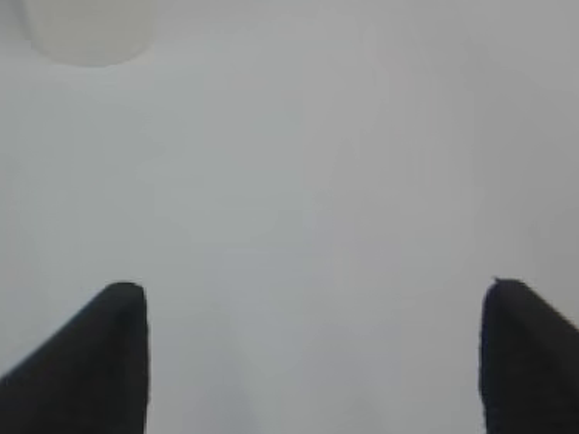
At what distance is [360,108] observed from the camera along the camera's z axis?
332 millimetres

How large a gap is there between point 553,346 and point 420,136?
0.236 meters

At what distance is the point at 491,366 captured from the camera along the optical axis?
0.381 feet

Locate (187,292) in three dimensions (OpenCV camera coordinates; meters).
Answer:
(-0.034, 0.025, 0.259)

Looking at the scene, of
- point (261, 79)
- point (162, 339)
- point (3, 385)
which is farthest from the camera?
point (261, 79)

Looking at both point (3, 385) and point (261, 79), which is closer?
point (3, 385)

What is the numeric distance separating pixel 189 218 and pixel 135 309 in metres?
0.169

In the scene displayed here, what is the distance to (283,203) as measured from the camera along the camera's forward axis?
29.0 cm

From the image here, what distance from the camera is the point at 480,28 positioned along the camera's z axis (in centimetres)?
38.4

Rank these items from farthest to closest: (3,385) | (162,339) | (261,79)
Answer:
(261,79)
(162,339)
(3,385)

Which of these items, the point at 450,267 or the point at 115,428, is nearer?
the point at 115,428

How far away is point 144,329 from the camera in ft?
0.391

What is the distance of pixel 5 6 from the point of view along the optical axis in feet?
1.137

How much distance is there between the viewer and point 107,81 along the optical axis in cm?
32.4

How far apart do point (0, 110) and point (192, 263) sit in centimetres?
10.7

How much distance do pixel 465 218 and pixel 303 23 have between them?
0.441ft

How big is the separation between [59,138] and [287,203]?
9.4cm

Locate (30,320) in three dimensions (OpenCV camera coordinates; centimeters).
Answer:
(-8.1, 3.2, 24.6)

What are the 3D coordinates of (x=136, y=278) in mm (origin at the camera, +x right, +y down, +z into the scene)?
(-51, 20, 261)

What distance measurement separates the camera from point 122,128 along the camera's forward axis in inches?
12.06

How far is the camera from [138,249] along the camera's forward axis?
268 mm

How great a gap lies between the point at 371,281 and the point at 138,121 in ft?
0.383

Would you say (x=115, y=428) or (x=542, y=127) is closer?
(x=115, y=428)
